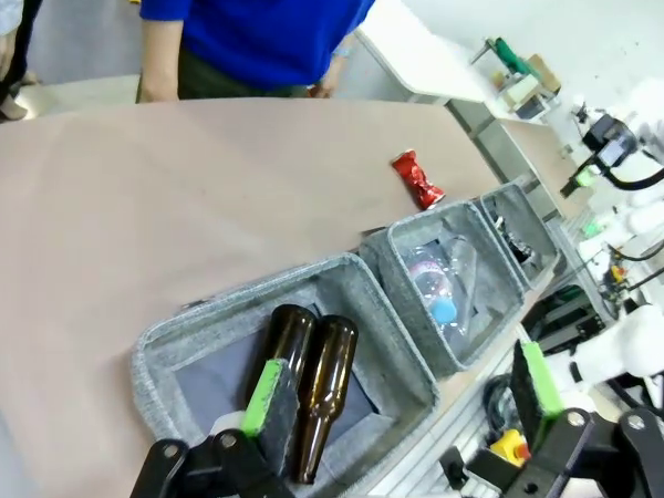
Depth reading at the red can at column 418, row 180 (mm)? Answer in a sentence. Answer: It's about 765 mm away.
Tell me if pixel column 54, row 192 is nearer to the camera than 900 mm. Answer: Yep
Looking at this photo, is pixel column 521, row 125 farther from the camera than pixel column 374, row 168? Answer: Yep
